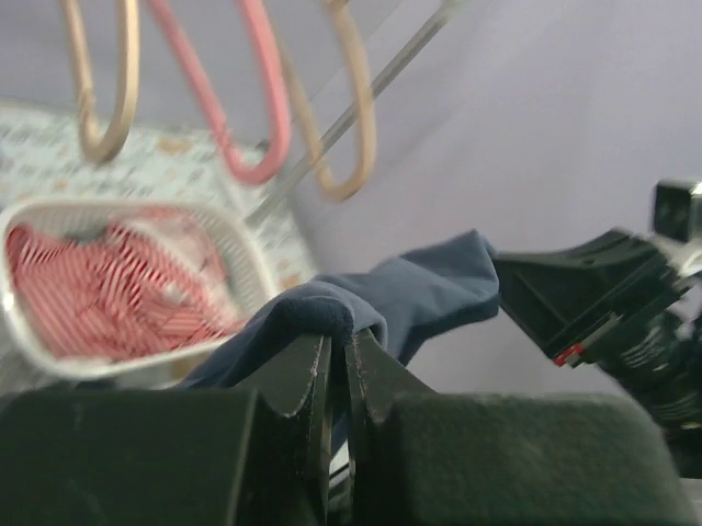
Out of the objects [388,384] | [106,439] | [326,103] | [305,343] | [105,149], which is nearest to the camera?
[106,439]

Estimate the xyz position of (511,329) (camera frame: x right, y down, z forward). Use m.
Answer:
(0.298, 0.110, 0.755)

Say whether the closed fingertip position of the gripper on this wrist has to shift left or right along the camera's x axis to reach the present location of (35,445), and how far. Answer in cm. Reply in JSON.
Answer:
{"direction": "left", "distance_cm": 2.1}

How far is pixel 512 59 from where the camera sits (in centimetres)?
73.2

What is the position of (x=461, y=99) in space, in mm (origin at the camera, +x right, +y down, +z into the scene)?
(219, -310, 789)

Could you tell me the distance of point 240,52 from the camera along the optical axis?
787mm

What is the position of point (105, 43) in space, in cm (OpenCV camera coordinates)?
(-36.6, -34.6, 65.8)

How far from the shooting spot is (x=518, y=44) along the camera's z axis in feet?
2.380

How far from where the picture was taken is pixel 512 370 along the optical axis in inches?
29.81

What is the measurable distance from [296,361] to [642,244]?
0.305 metres

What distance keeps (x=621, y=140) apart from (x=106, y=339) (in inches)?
30.97

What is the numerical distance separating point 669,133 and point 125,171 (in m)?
0.881

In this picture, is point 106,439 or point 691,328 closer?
point 106,439

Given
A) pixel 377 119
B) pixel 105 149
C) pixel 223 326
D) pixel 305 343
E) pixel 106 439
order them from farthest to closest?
pixel 377 119
pixel 223 326
pixel 105 149
pixel 305 343
pixel 106 439

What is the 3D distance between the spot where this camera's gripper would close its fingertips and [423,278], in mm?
90

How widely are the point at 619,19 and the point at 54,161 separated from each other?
908 millimetres

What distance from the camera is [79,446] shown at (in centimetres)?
3.1

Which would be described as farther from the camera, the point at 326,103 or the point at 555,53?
the point at 326,103

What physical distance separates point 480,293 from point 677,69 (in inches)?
24.24

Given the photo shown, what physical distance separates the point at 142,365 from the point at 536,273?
45.4 centimetres

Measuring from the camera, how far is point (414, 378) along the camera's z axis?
0.285 ft

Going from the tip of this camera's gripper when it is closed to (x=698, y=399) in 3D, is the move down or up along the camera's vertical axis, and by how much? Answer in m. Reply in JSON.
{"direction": "down", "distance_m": 0.078}

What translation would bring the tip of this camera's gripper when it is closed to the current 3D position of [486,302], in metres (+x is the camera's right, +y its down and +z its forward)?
(0.083, 0.003, 0.095)

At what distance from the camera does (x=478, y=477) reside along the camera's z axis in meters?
0.030

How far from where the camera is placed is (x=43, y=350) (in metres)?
0.489

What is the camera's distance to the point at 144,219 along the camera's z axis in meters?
0.638
